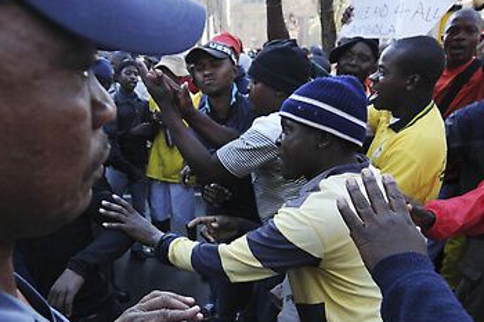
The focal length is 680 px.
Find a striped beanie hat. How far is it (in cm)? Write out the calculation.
Location: (331, 107)
Opposite edges: (286, 98), (367, 115)
Size in the image = sqrt((367 - 286)**2 + (115 - 98)**2) = 83 px
Actual size ~ 19.8 cm
Depth = focal length * actual size / size in the image = 680 * 19.8 / 83 = 162.2 cm
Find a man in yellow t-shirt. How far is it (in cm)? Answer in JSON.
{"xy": [421, 181], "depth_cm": 214.7}
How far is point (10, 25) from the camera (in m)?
0.67
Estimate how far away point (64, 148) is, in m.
0.72
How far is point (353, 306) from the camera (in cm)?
157.1
